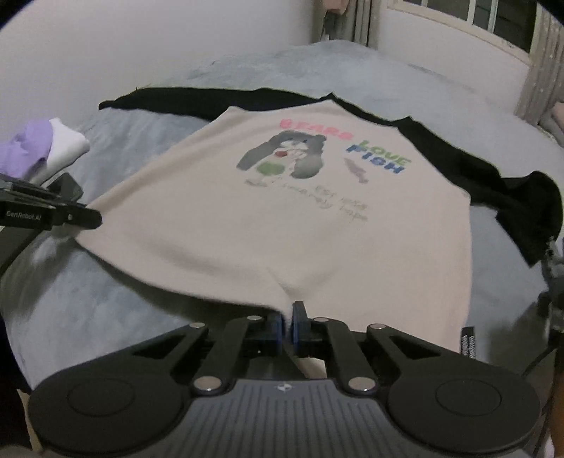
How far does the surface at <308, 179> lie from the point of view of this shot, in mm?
About 264 mm
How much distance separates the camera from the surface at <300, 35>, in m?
About 1.848 m
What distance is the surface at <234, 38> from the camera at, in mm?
About 1319 mm
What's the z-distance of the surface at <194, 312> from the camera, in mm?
About 157 mm
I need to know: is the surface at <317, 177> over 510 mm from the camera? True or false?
False
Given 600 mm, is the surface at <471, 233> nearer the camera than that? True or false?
True
